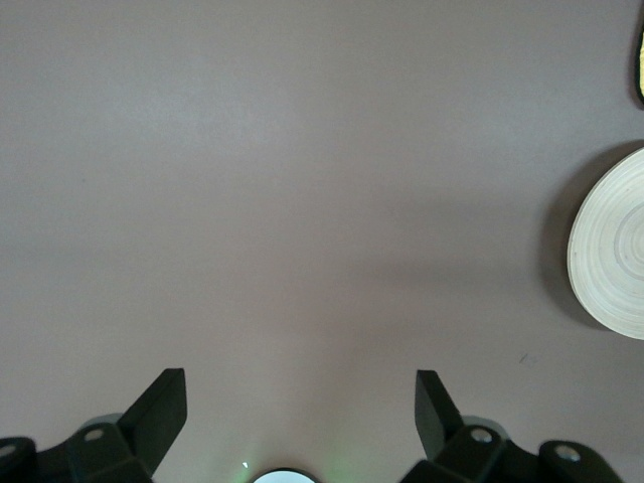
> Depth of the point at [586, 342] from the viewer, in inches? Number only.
25.1
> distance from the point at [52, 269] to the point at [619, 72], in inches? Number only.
35.3
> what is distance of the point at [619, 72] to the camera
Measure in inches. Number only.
21.4
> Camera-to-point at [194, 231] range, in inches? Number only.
23.7
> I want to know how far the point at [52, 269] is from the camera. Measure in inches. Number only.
24.3
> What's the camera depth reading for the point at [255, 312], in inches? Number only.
24.8
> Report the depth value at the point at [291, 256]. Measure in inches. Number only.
23.9
